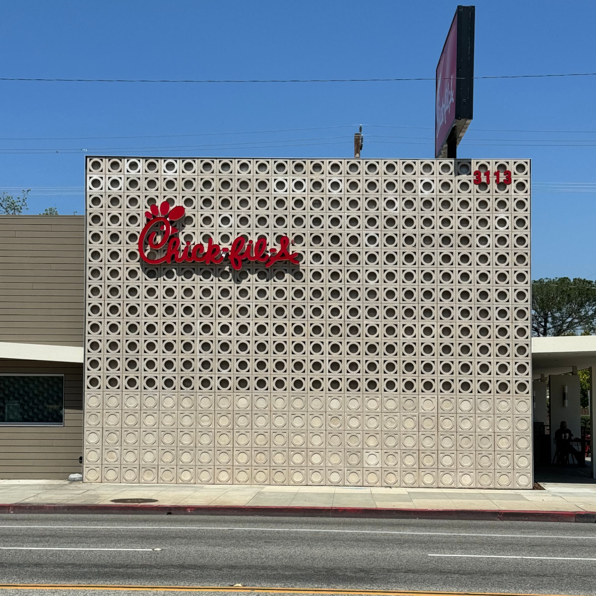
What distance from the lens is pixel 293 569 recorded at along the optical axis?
10.6 m

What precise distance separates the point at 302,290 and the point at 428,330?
3286 mm

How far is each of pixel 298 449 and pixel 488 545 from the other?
7609 mm

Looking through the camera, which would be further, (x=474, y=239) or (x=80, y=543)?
(x=474, y=239)

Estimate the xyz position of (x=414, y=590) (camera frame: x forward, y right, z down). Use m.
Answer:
(9.53, 1.39, 3.49)

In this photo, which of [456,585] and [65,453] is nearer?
[456,585]

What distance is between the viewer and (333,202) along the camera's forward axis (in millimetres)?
20156

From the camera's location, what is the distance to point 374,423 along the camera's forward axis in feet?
64.6

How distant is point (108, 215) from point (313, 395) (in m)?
6.91

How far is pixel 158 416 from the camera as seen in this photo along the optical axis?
65.5 feet

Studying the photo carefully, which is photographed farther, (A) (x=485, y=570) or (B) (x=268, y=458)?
(B) (x=268, y=458)

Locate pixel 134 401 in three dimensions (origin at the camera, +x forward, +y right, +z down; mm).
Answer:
(20031, -4096, 2595)

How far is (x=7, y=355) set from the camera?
64.5ft

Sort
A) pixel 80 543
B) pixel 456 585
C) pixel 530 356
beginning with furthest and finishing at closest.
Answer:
pixel 530 356 > pixel 80 543 > pixel 456 585

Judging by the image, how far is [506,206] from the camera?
1992cm

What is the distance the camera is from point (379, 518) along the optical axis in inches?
630

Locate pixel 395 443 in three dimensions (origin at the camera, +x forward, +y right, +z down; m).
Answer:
(19.64, 2.39, 3.58)

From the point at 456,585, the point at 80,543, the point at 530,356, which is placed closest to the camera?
the point at 456,585

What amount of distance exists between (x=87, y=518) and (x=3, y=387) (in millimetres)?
6859

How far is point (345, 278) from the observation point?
787 inches

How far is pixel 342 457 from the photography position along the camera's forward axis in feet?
64.4

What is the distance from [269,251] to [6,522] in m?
8.79

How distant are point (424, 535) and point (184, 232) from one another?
10.00m
